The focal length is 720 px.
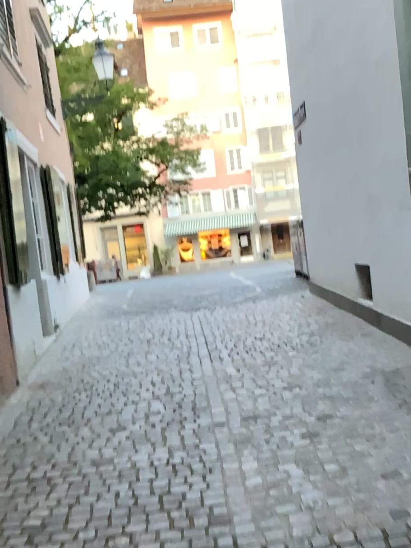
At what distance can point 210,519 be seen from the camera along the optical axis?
3.04 m

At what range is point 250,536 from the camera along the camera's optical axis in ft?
9.32

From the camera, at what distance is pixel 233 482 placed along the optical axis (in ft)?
11.2

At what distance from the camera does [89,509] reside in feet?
10.7

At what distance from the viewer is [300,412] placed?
4398 mm

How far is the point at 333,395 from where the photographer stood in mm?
4588

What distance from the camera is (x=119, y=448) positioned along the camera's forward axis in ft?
13.6

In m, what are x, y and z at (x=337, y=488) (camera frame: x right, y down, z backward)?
(0.59, 0.96, -3.17)

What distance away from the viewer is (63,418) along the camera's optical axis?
4.91 m

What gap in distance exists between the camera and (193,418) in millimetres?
4631
